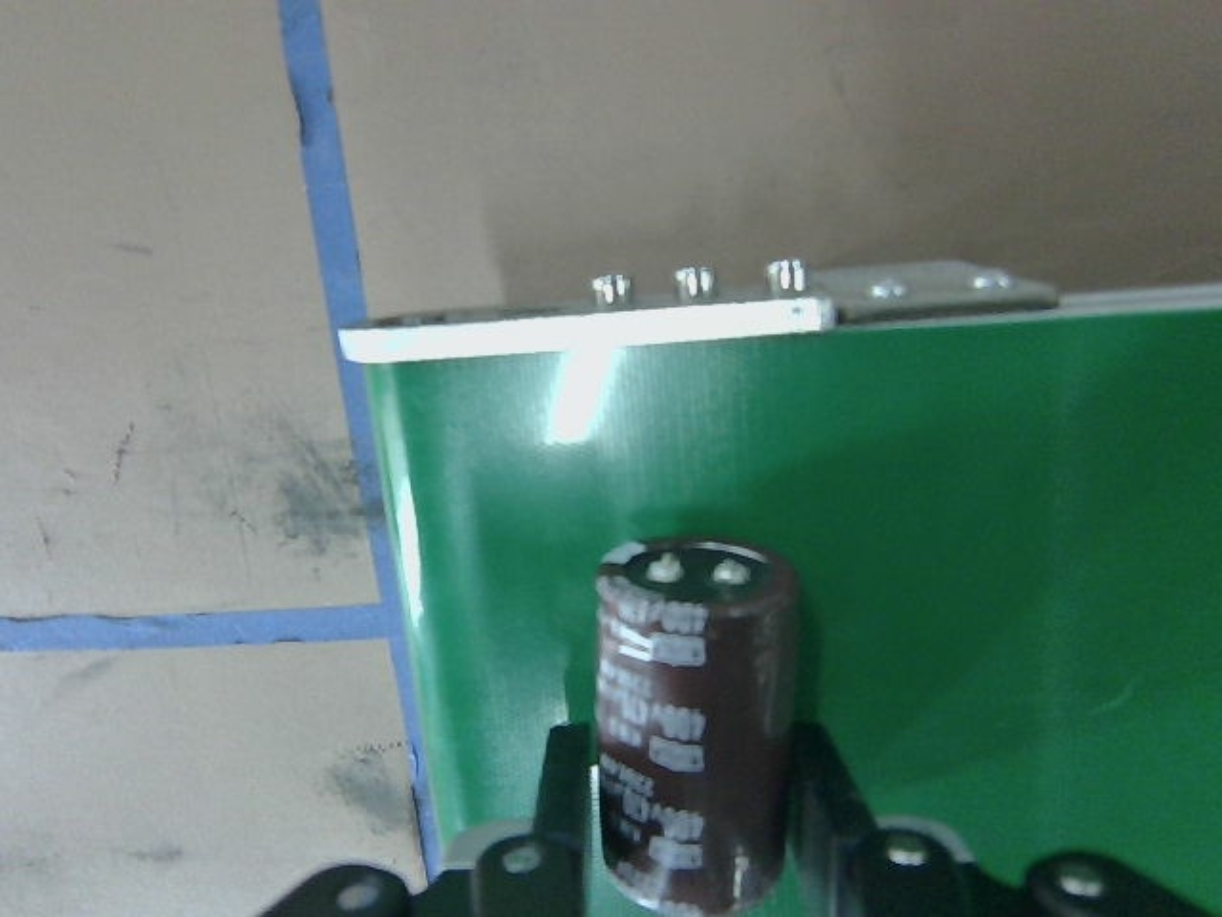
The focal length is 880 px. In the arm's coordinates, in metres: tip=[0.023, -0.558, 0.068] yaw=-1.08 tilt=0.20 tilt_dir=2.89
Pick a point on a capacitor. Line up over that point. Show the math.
Capacitor: at (697, 612)
Where the gripper would land: (684, 778)
Offset right in the image ≈ 0.003 m
Offset up in the image ≈ 0.043 m
Image right, in the arm's axes = (cos(yaw), sin(yaw)) = (cos(-1.08), sin(-1.08)) = (0.471, -0.882)
Image up, in the arm's axes = (-sin(yaw), cos(yaw)) = (0.882, 0.471)
Move = offset right × image right + offset up × image up = 0.003 × (0.471, -0.882) + 0.043 × (0.882, 0.471) = (0.039, 0.018) m
Target = tip + move = (0.023, -0.558) + (0.039, 0.018) = (0.062, -0.540) m
Distance to move = √(0.039² + 0.018²) = 0.043 m
Lined up already (within 0.02 m)? 0.043 ≥ 0.02, so no
